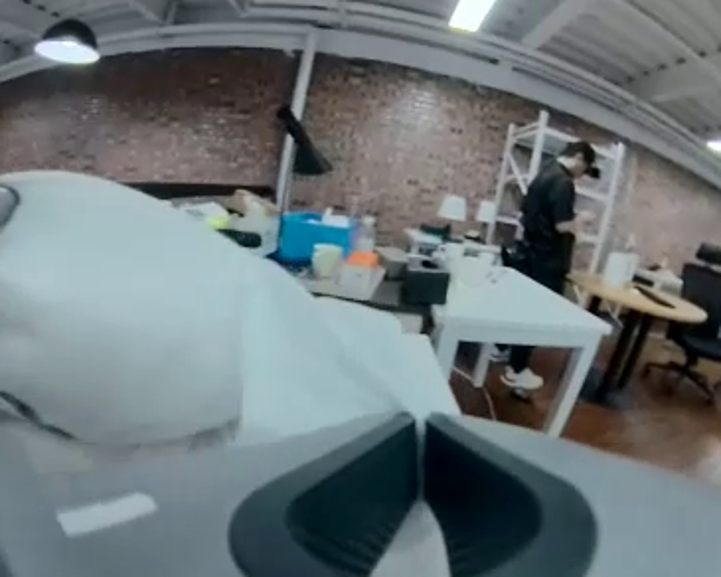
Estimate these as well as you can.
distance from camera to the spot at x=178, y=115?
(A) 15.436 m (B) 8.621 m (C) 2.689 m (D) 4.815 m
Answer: C
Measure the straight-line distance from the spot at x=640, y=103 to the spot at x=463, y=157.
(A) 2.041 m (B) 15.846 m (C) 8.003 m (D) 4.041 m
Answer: A
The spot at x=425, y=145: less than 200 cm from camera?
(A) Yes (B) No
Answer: B
